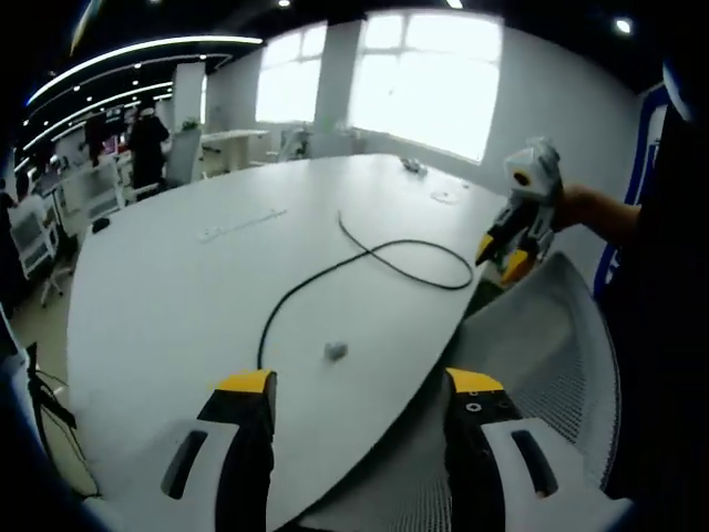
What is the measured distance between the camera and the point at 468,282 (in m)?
0.533

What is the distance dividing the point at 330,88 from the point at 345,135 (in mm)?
1545

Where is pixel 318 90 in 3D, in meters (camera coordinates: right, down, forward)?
(-0.552, -2.465, 2.532)

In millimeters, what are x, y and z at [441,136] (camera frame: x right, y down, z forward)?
(872, -1384, 2081)

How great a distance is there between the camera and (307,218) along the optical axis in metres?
0.679

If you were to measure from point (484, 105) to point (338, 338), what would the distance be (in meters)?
2.488

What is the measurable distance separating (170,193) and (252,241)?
676mm

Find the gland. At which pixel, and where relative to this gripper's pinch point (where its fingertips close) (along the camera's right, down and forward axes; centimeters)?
(335, 350), offset (-3.8, 6.2, 21.5)

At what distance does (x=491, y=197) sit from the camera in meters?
1.412

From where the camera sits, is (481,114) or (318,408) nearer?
(318,408)

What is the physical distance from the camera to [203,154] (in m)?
4.211

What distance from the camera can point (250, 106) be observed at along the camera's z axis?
3508mm

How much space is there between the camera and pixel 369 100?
7.599 feet

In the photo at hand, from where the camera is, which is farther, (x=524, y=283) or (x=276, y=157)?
(x=276, y=157)

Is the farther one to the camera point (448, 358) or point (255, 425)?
point (448, 358)

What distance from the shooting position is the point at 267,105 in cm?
328.3

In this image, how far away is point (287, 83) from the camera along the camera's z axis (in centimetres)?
285.5

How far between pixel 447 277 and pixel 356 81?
2884 millimetres
